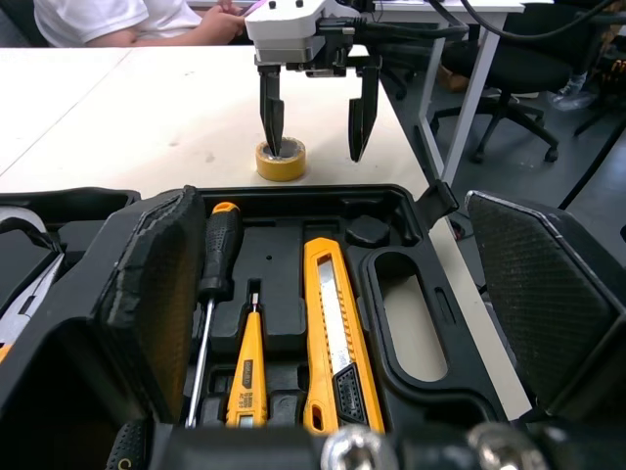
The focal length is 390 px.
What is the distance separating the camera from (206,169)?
359 mm

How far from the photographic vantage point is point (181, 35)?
3.056 ft

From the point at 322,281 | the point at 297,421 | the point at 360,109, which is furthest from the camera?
the point at 360,109

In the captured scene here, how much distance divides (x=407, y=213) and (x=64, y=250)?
22.4 centimetres

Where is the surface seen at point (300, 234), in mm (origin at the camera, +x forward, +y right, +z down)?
(261, -9, 0)

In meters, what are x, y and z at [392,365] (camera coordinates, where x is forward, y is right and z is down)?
(0.180, 0.037, 0.062)

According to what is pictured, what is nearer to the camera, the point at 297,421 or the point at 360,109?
the point at 297,421

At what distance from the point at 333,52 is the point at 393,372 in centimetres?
20.2

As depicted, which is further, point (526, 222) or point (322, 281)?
point (322, 281)

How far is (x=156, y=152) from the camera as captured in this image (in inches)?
15.02

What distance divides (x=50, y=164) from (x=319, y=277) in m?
0.299

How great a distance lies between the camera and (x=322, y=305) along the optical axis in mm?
213

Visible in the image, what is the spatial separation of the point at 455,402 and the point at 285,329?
88 mm

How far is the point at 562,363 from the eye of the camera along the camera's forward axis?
6.5 centimetres

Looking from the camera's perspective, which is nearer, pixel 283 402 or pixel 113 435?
pixel 113 435

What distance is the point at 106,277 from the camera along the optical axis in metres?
0.057

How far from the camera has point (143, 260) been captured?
0.198ft

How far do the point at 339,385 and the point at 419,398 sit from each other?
36mm

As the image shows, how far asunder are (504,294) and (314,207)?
0.202 m

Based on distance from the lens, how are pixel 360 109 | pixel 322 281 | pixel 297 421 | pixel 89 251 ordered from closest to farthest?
pixel 89 251 → pixel 297 421 → pixel 322 281 → pixel 360 109

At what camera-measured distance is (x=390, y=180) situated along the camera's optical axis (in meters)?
0.350

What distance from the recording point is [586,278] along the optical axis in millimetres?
61

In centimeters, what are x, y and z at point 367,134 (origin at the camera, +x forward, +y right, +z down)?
(31.2, 4.4, -8.2)
